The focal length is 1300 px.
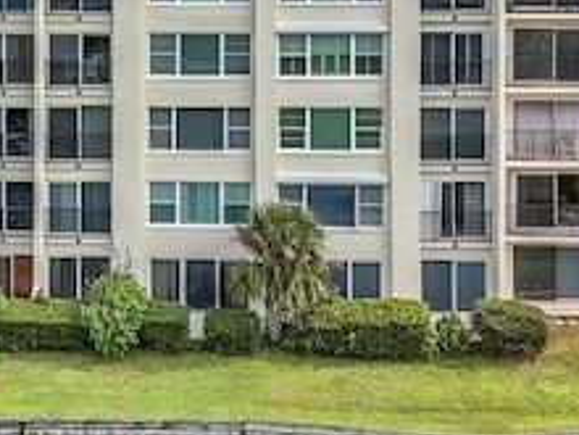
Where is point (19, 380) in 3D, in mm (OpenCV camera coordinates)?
(-7348, 4470, 35037)

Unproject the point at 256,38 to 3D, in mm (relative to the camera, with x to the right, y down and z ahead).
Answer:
(-1084, -5765, 42356)

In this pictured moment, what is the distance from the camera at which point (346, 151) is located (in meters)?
42.9

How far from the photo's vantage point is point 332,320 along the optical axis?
38.3 metres

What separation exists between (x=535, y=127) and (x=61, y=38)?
15886 millimetres

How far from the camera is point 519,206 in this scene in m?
44.1

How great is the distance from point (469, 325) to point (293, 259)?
5667 mm

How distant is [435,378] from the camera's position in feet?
121

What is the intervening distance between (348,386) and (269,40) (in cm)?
1229

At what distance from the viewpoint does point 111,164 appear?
41980 millimetres

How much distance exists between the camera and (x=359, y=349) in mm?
38155

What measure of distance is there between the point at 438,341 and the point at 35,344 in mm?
11659

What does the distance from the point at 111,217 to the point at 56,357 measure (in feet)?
20.8

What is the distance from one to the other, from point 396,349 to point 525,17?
40.1 feet

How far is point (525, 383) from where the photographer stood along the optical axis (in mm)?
36850

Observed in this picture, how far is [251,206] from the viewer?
42.2 m

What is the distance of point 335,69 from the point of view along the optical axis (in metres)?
42.9

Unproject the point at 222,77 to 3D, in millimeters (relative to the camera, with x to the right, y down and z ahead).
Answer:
(-2192, -4531, 42528)
